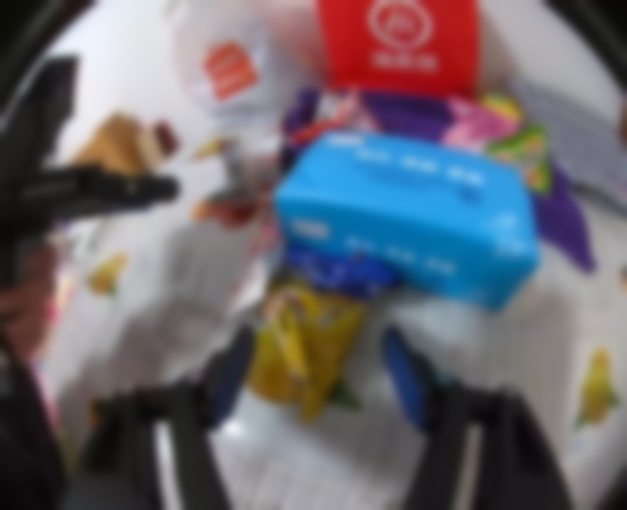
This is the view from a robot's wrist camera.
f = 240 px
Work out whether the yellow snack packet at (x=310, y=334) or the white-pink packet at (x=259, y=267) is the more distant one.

The white-pink packet, by depth.

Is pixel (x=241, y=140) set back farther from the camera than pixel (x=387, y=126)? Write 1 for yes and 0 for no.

0

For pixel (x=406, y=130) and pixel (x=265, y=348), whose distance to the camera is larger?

It would be pixel (x=406, y=130).

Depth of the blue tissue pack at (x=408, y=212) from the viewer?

10.8 cm, roughly.

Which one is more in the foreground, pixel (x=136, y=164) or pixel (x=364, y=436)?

Should be pixel (x=364, y=436).

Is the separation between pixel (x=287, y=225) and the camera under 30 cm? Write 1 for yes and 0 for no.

1

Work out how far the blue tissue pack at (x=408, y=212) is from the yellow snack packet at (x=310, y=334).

Just about 7.1 cm.

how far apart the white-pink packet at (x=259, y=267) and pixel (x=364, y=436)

Around 10.9 cm.

